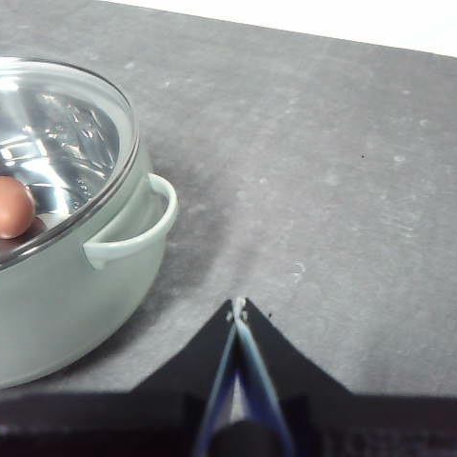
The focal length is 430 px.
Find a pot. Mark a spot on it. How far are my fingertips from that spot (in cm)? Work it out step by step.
Where the fingertips would meet: pixel (237, 310), depth ≈ 13.4 cm
Pot: pixel (41, 285), depth ≈ 24.4 cm
Forward = object depth - fingertip depth = 24.4 - 13.4 = 11.0 cm
Right of the fingertips ≈ -11.1 cm
Down from the fingertips ≈ 0.7 cm
Total distance = √(forward² + right² + down²) = √(11.0² + (-11.1)² + 0.7²) = 15.6 cm
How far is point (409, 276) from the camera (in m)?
0.377
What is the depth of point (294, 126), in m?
0.533
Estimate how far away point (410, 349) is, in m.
0.331
